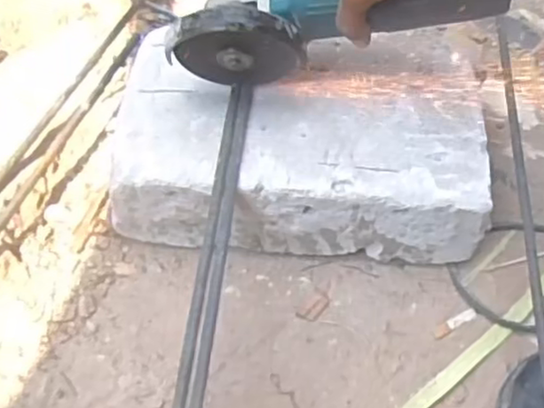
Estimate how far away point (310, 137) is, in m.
0.574
